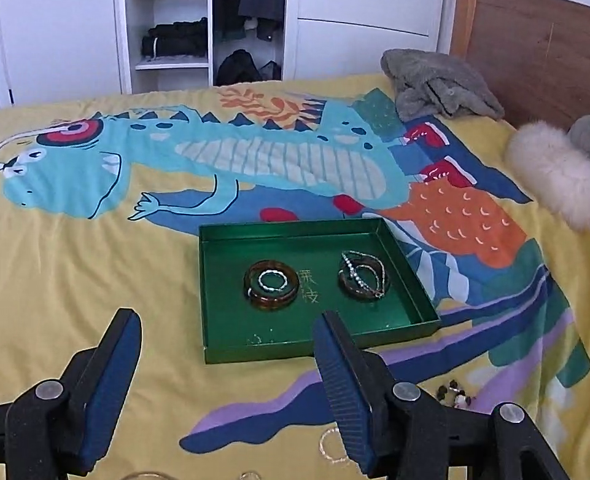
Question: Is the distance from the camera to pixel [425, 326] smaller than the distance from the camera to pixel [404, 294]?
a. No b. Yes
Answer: b

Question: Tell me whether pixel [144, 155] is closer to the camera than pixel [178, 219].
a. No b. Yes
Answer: a

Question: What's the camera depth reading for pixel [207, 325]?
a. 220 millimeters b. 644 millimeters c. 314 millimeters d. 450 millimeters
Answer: d

